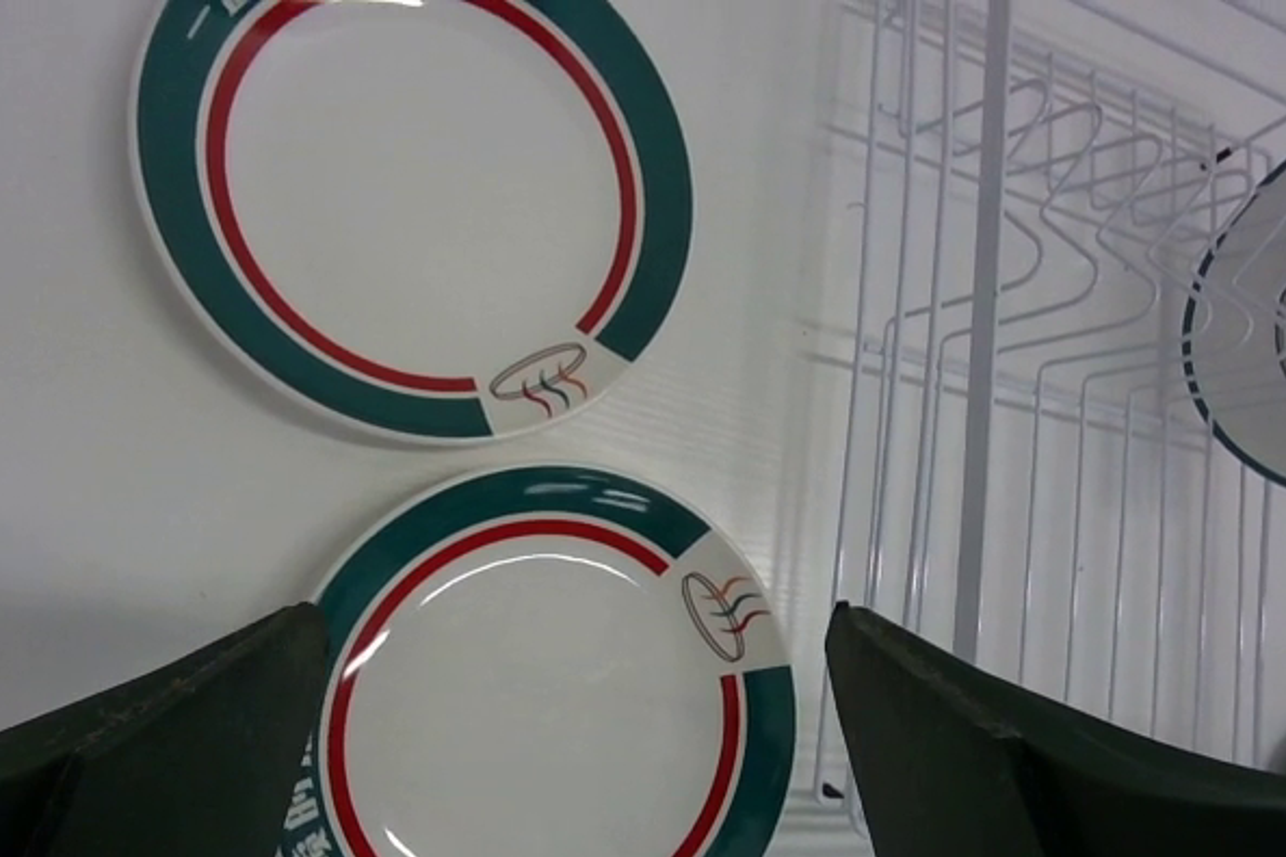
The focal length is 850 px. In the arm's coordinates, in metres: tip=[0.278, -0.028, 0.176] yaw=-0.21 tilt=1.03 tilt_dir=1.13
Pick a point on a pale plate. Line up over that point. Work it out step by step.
Pale plate: at (1243, 412)
Going straight down, the gripper lands at: (418, 625)
Error right in the image ≈ 0.406 m
Error up in the image ≈ 0.104 m
Image right, in the arm's axes = (cos(yaw), sin(yaw)) = (cos(-0.21), sin(-0.21)) = (0.978, -0.208)
Image up, in the arm's axes = (-sin(yaw), cos(yaw)) = (0.208, 0.978)
Move = error right × image right + error up × image up = 0.406 × (0.978, -0.208) + 0.104 × (0.208, 0.978) = (0.419, 0.017) m
Target = tip + move = (0.278, -0.028) + (0.419, 0.017) = (0.697, -0.011) m
Length of the move = √(0.419² + 0.017²) = 0.419 m
Already lined up (within 0.02 m)? 0.419 ≥ 0.02, so no
